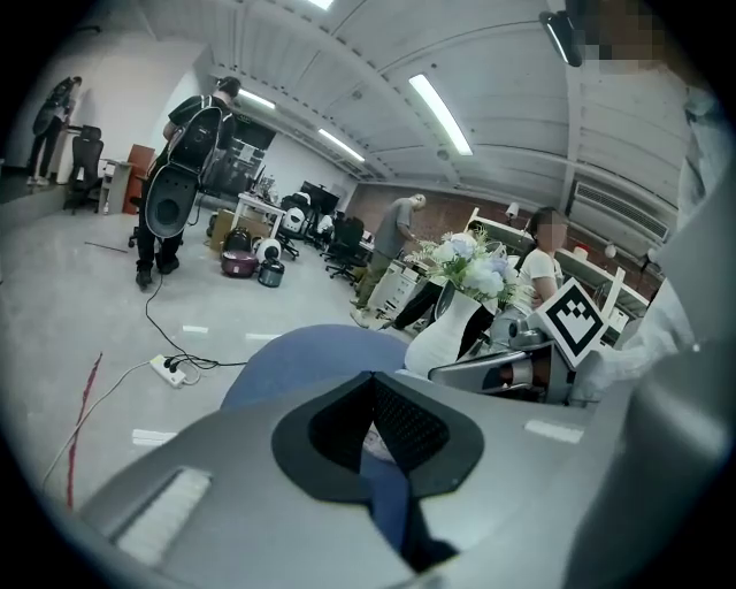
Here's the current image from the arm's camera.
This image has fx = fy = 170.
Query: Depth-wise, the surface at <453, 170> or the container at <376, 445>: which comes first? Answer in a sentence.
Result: When the surface at <453, 170> and the container at <376, 445> are compared by distance to the camera, the closer is the container at <376, 445>.
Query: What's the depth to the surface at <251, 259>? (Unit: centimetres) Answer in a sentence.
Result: Looking through the camera, the surface at <251, 259> is about 155.5 cm away.
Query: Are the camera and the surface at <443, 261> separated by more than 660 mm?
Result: No
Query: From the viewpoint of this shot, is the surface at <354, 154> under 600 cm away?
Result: Yes
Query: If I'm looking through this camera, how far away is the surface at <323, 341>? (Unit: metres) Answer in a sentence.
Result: The surface at <323, 341> sits 0.325 m from the camera.
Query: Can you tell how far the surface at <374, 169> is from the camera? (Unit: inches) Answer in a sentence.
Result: The surface at <374, 169> has a depth from the camera of 167.0 in.
